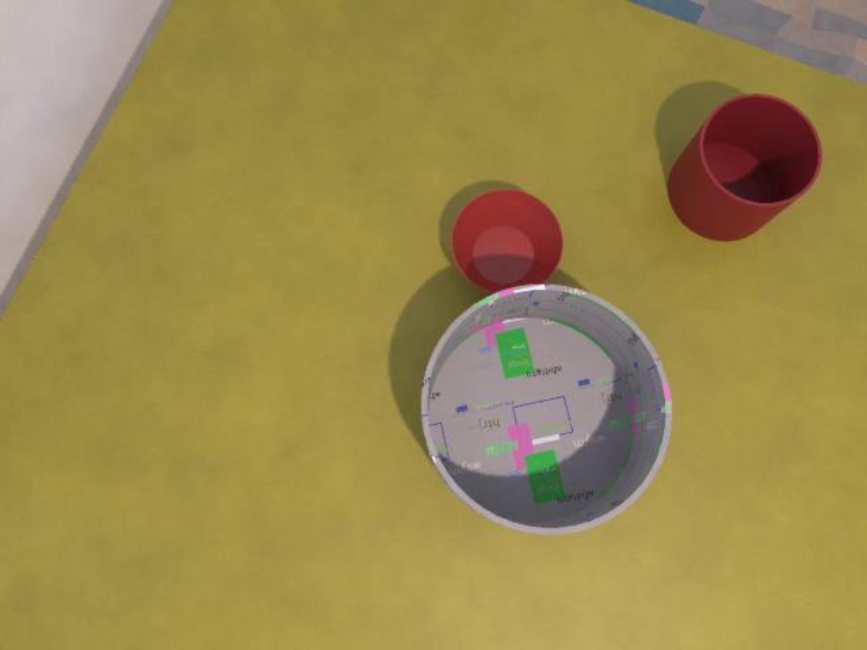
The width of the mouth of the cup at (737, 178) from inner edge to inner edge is 9 centimetres.
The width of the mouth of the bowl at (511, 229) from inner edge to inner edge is 9 centimetres.
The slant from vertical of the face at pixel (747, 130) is 0 degrees.
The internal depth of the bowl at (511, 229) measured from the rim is 3 centimetres.
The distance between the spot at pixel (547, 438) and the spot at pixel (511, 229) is 18 centimetres.
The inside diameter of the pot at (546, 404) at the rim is 16 centimetres.
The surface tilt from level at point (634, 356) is 90 degrees.
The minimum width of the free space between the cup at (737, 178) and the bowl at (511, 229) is 11 centimetres.
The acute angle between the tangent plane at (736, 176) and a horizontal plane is 0 degrees.
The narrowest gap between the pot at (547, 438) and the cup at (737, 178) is 13 centimetres.
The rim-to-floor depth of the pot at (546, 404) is 9 centimetres.
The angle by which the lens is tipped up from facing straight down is 12 degrees.
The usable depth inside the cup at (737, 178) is 8 centimetres.
